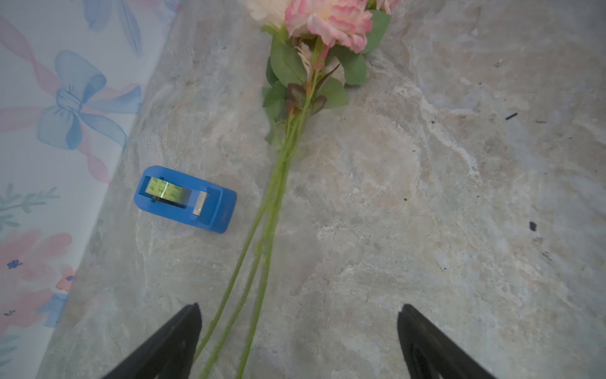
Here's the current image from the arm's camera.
To line the blue tape dispenser up vertically with the bouquet in the picture, must the blue tape dispenser slide to the left?
1. no
2. yes
1. no
If the blue tape dispenser started tipping sideways toward the bouquet, which side of the blue tape dispenser, left or right as the camera sees it, would need a brace?
1. left
2. right
2. right
Turn the image a quarter turn counterclockwise. Which of the bouquet or the blue tape dispenser would then be further right?
1. the bouquet
2. the blue tape dispenser
2. the blue tape dispenser
If you slide a card upward over the picture from the bottom, which of the blue tape dispenser or the bouquet disappears later?
1. the bouquet
2. the blue tape dispenser
1. the bouquet
